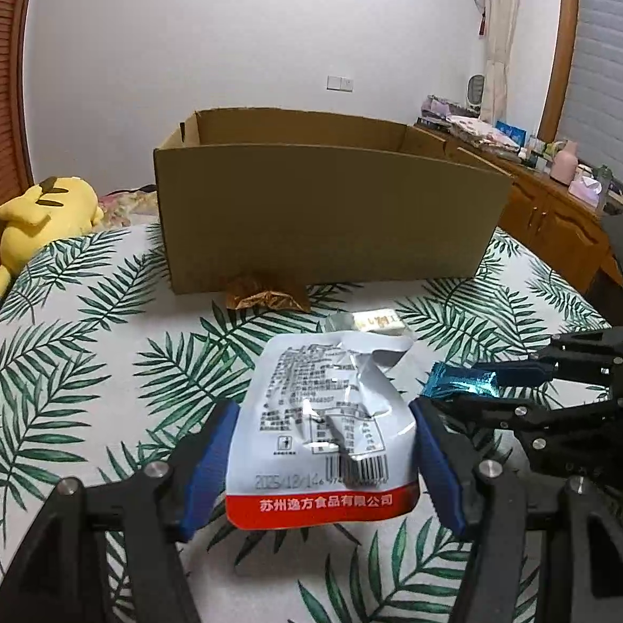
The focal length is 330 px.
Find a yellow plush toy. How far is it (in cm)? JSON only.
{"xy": [57, 209], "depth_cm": 64.8}
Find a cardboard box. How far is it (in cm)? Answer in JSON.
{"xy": [309, 196], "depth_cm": 22.7}
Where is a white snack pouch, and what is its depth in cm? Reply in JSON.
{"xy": [324, 432], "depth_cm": 10.6}
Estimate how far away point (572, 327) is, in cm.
30.3
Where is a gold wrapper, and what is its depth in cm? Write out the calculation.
Position in the image: (268, 290)
Edges: (226, 290), (307, 293)
Apparent size = √((307 - 226)² + (293 - 290)²) = 81 px
Physical size ≈ 6.7 cm
Distance = focal length · physical size / apparent size = 330 · 6.7 / 81 = 27.3 cm
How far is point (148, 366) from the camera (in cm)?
19.7
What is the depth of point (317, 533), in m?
0.137
